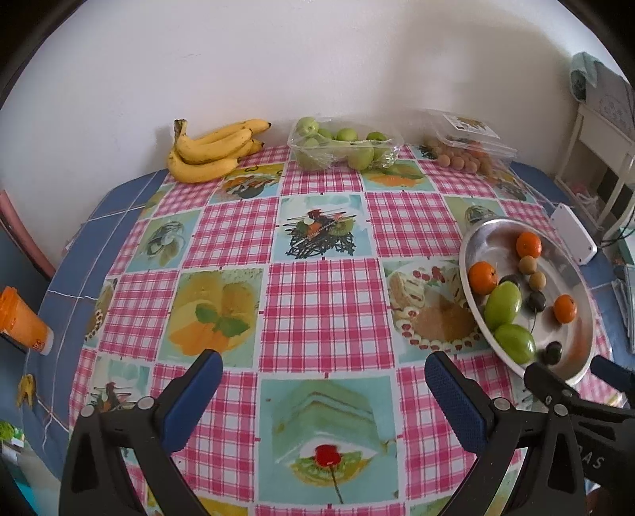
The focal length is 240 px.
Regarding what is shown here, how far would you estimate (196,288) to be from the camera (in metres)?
0.26

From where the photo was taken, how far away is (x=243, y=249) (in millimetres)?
293

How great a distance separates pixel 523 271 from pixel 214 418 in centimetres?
38.8

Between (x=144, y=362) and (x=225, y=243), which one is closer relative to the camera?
(x=144, y=362)

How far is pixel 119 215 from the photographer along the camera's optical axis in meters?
0.39

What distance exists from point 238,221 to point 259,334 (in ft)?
0.58

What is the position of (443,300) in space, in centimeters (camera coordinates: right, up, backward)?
(13.0, -2.3, -23.6)

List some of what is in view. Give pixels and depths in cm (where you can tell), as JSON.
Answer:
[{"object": "plate", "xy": [496, 234], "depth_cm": 26.5}, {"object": "orange bottle", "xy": [21, 322]}]

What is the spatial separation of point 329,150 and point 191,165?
0.27 meters

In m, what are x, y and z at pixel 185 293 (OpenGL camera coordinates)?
(-0.164, -0.017, -0.260)

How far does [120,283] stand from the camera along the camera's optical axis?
0.907ft

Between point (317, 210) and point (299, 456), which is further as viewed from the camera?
point (317, 210)

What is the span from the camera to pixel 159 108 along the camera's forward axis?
0.36 metres

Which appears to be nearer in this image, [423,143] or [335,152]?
[335,152]

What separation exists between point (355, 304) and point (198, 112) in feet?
1.68

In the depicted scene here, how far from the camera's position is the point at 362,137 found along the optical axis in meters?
0.41

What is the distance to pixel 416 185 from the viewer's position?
344 mm

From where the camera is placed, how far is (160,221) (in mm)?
343
